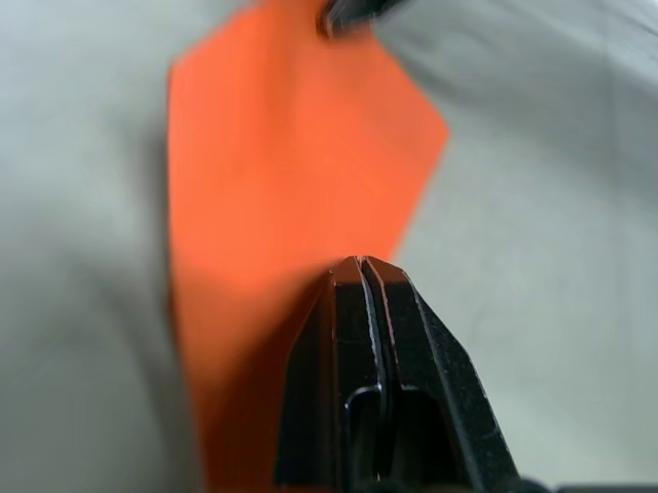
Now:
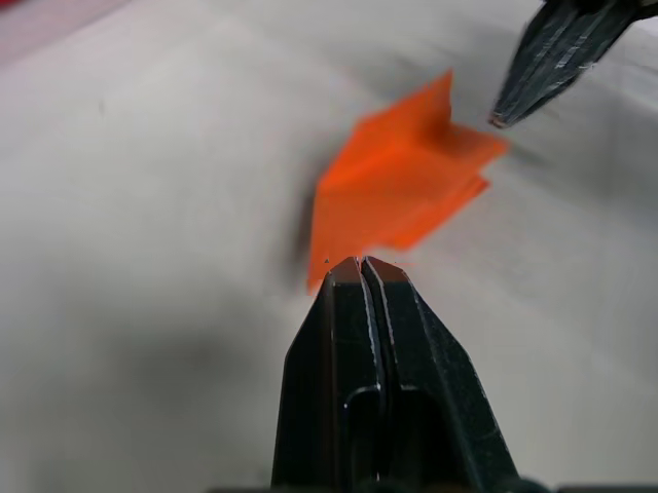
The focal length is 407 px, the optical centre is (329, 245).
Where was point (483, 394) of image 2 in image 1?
on the gripper
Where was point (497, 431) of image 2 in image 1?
on the gripper
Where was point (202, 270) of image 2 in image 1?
out of view
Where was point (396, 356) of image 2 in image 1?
on the gripper
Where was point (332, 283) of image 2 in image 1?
on the gripper
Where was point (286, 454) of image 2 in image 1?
on the gripper
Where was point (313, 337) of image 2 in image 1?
on the gripper
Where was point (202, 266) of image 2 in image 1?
out of view
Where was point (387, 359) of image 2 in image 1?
on the gripper
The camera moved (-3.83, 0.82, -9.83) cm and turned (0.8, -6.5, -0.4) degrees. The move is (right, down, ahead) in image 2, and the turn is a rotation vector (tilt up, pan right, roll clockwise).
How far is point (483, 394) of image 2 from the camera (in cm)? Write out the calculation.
Same point in image 1: it moves with the camera, so can't triangulate
Depth by eye ≈ 6.1 cm
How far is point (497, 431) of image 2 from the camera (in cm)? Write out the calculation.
Same point in image 1: it moves with the camera, so can't triangulate
Depth by eye ≈ 5.7 cm
